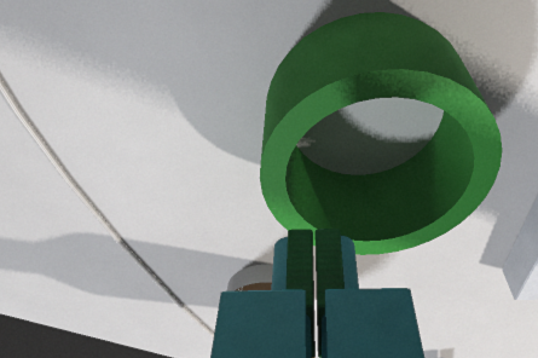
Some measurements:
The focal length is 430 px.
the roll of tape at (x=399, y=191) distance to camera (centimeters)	22
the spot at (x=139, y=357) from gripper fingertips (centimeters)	33
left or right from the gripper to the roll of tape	right
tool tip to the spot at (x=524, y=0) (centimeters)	14
